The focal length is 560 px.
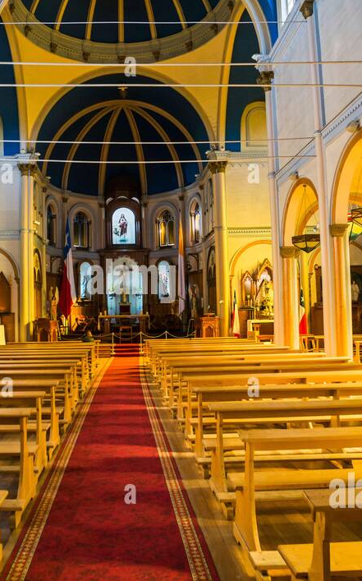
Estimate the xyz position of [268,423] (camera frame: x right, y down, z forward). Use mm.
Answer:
(1029, 1591, 6671)

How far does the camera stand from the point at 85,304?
26241mm

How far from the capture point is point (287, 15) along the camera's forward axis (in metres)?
13.7

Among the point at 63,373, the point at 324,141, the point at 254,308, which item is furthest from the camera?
the point at 254,308

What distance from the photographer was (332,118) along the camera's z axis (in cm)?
1083

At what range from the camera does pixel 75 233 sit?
27.9 metres

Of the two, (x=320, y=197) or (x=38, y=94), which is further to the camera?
(x=38, y=94)

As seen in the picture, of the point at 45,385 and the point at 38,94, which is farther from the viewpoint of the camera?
the point at 38,94

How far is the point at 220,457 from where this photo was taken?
415 cm

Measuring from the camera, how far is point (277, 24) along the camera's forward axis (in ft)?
47.1

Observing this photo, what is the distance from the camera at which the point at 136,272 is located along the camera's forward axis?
28.3 m

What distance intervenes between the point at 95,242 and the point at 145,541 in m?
25.4

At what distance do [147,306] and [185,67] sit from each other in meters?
11.0

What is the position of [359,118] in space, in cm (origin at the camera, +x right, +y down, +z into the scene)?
(288, -278, 961)

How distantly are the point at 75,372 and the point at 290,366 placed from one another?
3675 mm

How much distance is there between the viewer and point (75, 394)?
8.82 meters

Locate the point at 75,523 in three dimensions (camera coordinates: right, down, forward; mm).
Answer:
(-707, 1569, 3622)

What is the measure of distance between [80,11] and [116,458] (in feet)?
64.1

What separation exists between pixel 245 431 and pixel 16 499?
5.45 feet

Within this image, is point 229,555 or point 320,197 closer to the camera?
point 229,555

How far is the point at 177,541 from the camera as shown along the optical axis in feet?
11.2

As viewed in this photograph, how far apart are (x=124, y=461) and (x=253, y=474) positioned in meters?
2.27

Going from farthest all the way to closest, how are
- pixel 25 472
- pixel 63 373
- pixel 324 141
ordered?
1. pixel 324 141
2. pixel 63 373
3. pixel 25 472
